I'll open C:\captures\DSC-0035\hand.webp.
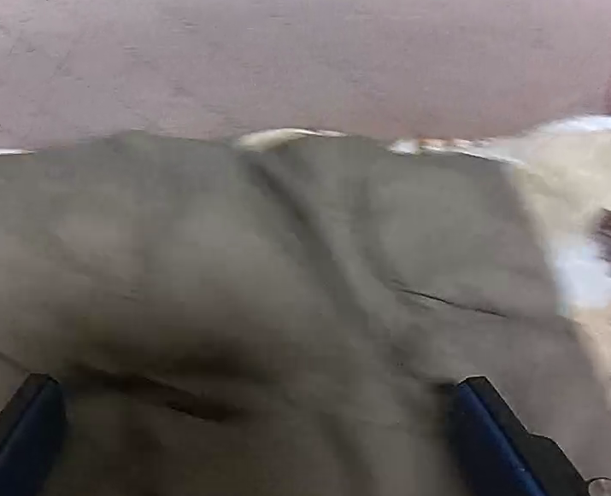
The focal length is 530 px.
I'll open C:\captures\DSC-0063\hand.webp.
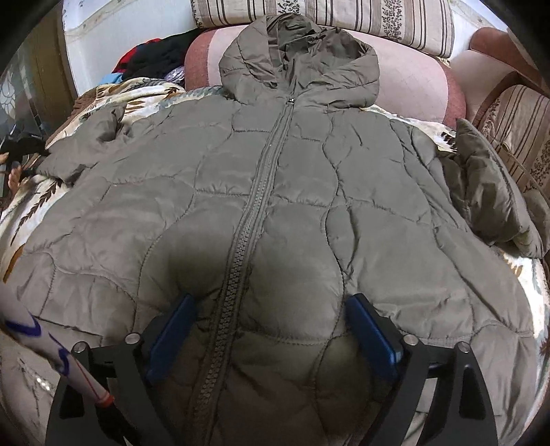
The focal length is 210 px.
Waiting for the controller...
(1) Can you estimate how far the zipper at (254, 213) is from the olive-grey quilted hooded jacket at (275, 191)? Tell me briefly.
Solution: Around 2.7 centimetres.
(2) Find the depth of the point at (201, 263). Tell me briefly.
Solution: Maybe 11.5 centimetres.
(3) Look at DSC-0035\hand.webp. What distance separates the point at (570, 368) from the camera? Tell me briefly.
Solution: 12.8 centimetres.
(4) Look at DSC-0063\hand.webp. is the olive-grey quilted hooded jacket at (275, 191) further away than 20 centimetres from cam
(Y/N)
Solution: N
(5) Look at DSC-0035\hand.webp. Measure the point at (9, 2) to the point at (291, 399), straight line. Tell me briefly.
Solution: About 28.9 centimetres apart.
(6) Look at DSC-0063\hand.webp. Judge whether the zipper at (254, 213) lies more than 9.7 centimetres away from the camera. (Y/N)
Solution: Y
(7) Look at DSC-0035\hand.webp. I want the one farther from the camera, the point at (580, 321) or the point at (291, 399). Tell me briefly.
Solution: That would be the point at (580, 321).
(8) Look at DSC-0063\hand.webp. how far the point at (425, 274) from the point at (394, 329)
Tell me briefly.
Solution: About 5.8 centimetres.
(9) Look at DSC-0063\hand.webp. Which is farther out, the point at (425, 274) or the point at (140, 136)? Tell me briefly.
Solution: The farther one is the point at (140, 136).
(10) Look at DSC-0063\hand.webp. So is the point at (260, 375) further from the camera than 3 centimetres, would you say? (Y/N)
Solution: Y
